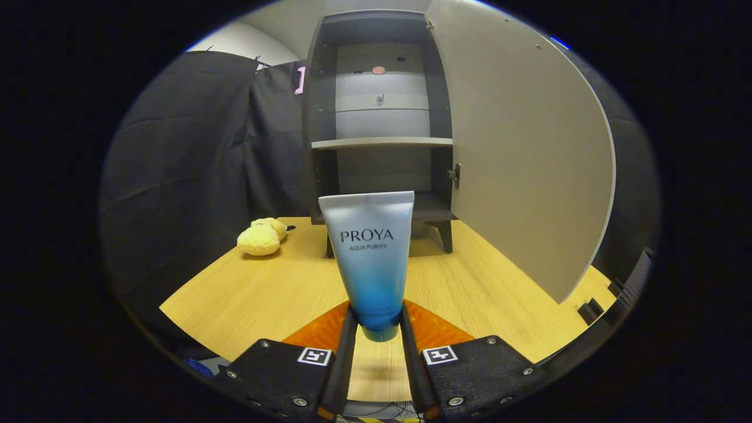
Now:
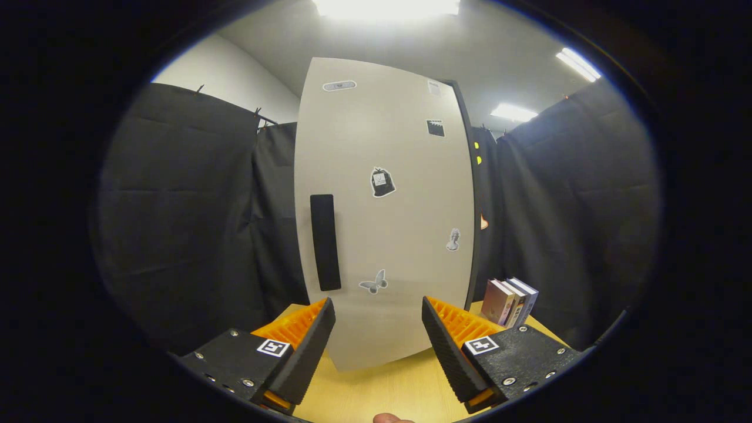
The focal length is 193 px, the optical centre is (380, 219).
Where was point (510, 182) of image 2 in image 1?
hidden
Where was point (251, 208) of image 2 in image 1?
[245, 129]
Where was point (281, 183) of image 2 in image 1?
[277, 104]
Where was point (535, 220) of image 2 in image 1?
hidden
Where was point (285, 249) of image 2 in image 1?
[276, 161]
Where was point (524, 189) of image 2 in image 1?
hidden
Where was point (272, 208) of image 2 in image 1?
[267, 125]
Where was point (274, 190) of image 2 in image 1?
[270, 110]
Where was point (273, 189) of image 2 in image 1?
[268, 110]
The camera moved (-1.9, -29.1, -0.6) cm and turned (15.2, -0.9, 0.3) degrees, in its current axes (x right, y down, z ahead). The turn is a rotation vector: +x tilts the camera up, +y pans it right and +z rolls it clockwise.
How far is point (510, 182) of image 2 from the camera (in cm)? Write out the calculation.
Same point in image 1: hidden, so can't triangulate
Estimated depth ≈ 106.2 cm
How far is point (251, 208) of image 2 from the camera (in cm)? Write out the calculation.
Same point in image 1: (245, 129)
Lens distortion: too large to triangulate
Estimated depth ≈ 94.9 cm
